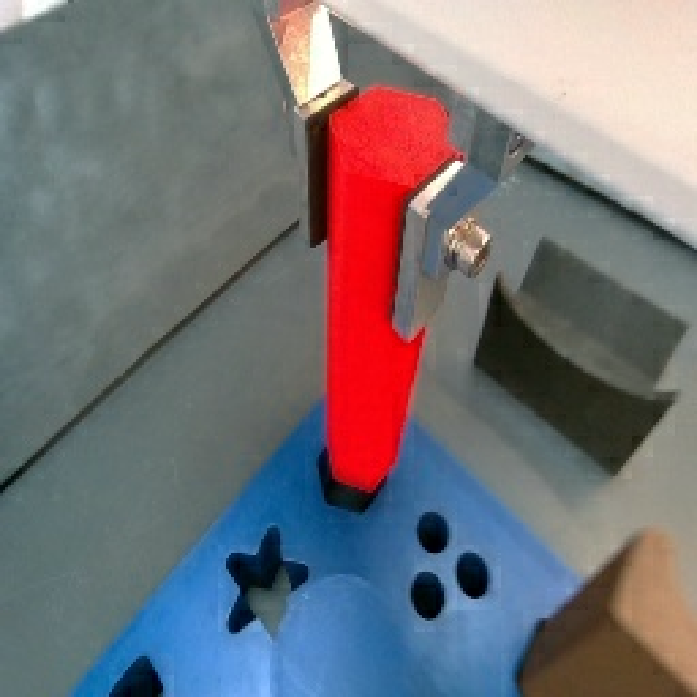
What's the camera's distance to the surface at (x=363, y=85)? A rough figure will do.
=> approx. 48 centimeters
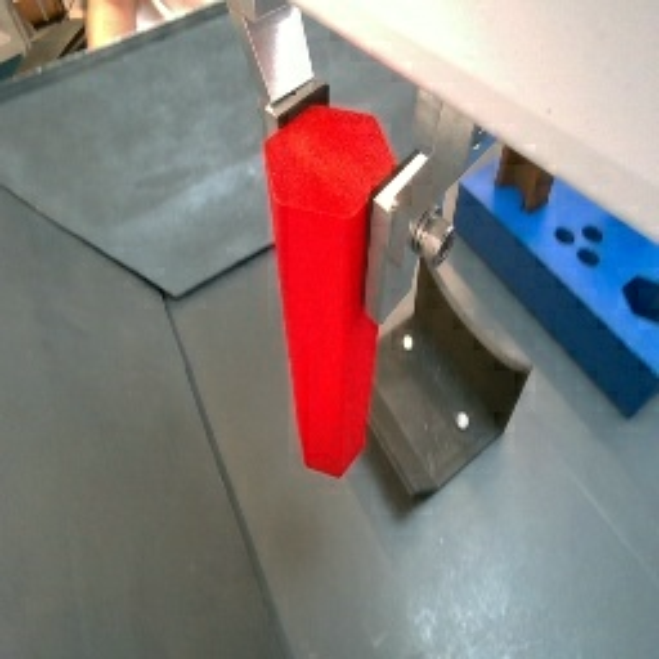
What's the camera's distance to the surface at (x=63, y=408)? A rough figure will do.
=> approx. 29 centimeters
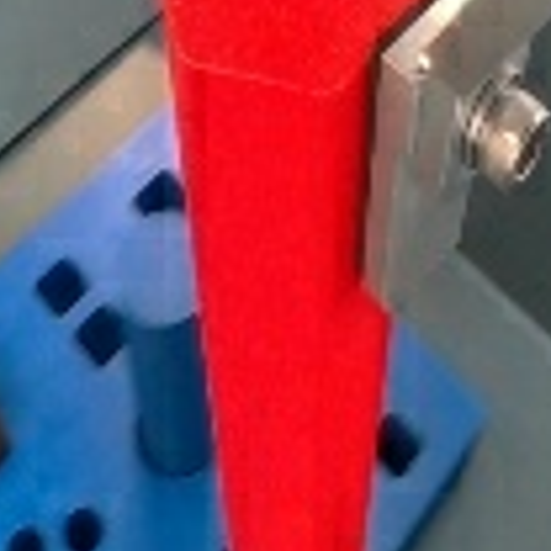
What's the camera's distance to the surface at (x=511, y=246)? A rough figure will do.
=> approx. 48 centimeters
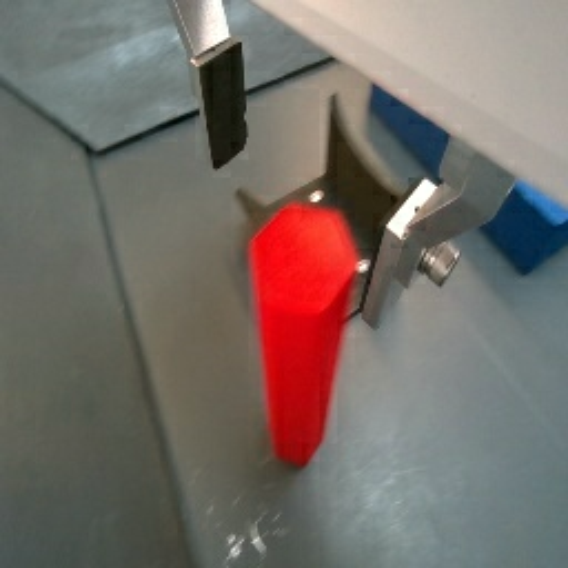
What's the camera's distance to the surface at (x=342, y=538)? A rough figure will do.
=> approx. 22 centimeters
